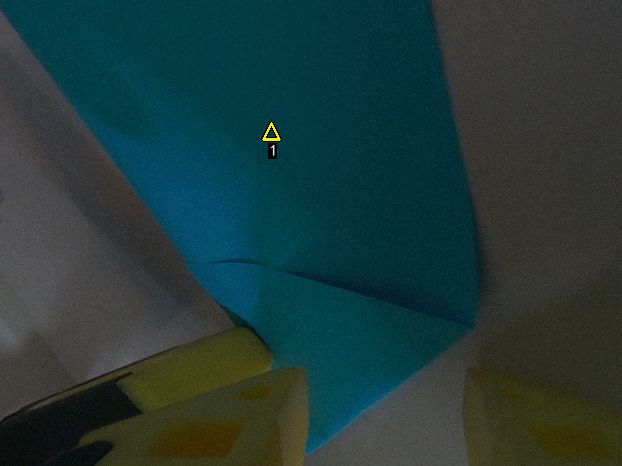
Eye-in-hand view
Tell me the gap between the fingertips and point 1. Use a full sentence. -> The gap from the gripper tips to point 1 is around 5.5 centimeters.
